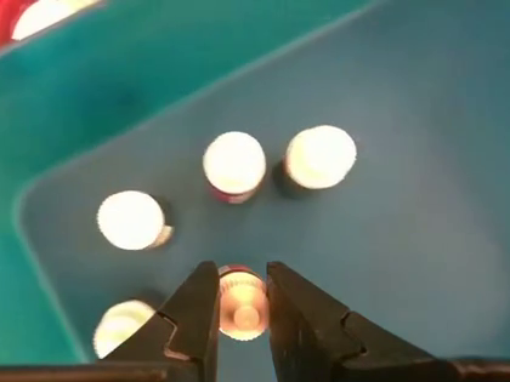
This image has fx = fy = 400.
To push the small white-capped bottle at (134, 226) away from the white cap at (319, 158), should I put my hand on the right or left side of the small white-capped bottle at (134, 226), as seen from the camera?

Right.

With y measured upward from the image's bottom edge, is the y of the small white-capped bottle at (134, 226) greater than the y of the white cap at (319, 158)?

No.

If the small white-capped bottle at (134, 226) slid into the white cap at (319, 158), which way would the white cap at (319, 158) get knocked from the camera's view, left or right?

Right.

